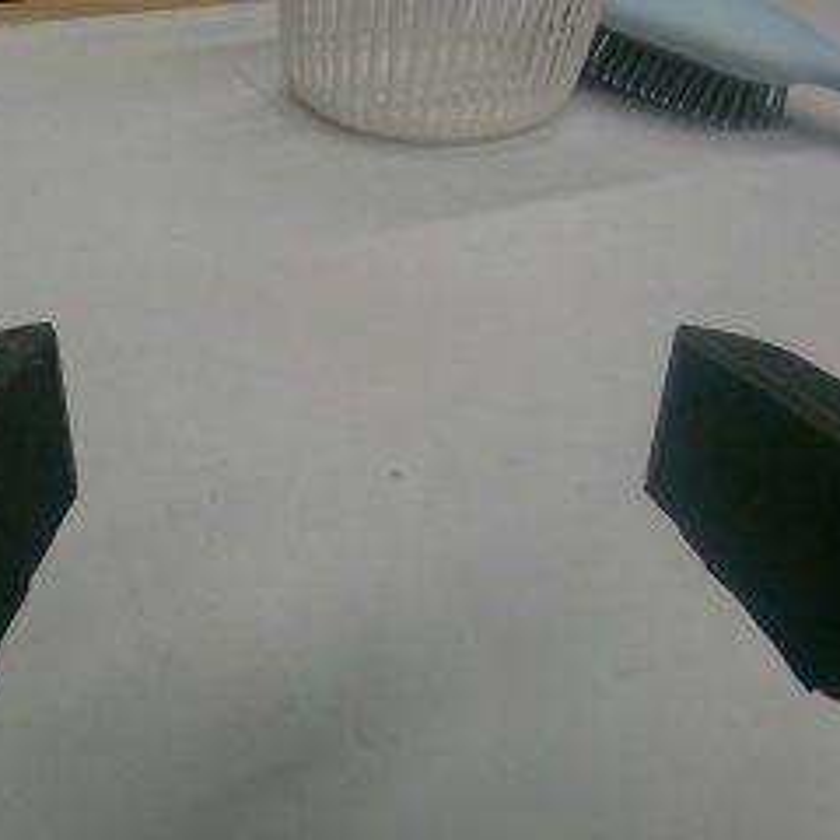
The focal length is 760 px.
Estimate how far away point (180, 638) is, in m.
0.142
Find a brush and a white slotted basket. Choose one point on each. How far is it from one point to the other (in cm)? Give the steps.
Brush: at (708, 57), depth ~ 31.2 cm
White slotted basket: at (414, 68), depth ~ 27.3 cm
Offset across the image ~ 12.8 cm
Depth offset = 31.2 - 27.3 = 3.9 cm
Straight-line distance = sqrt(offset across the image**2 + depth offset**2) = sqrt(12.8**2 + 3.9**2) = 13.4 cm
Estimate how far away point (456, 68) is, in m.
0.276
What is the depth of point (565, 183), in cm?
28.6
